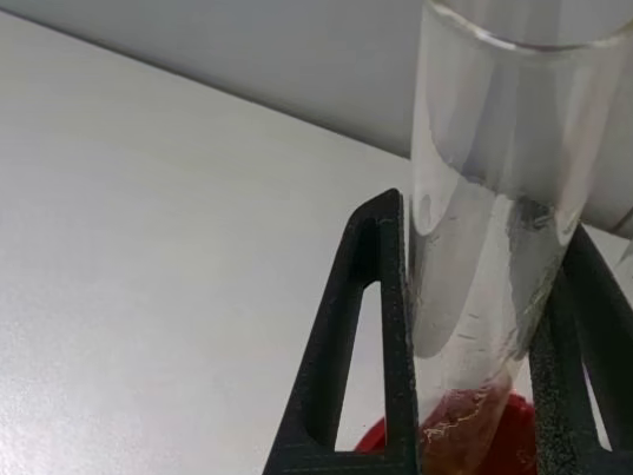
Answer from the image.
What distance is the surface at <254, 437> from the camera at? Use centimeters. Just the number.

28.7

Does the surface at <100, 157> fall at a range of less than 20 cm from the camera? (Y/N)

N.

Distance of the surface at <219, 269> from the lens? Use centimeters. Just the number.

31.9

the depth at the surface at <340, 205>? Use centimeters. Just the number.

34.1

